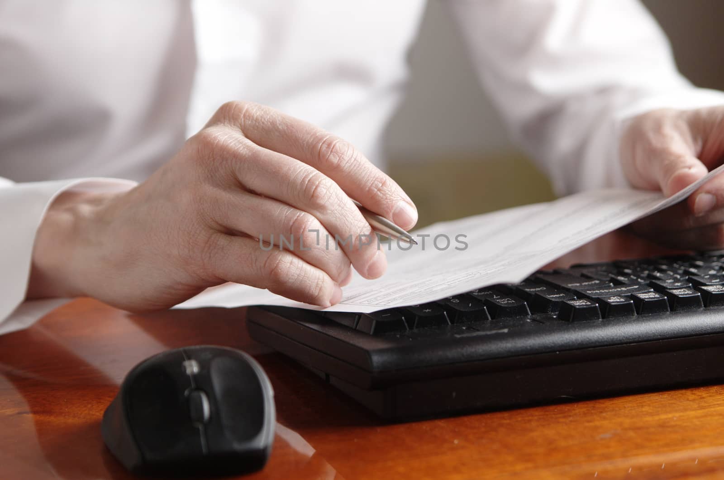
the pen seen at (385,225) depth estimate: 462 millimetres
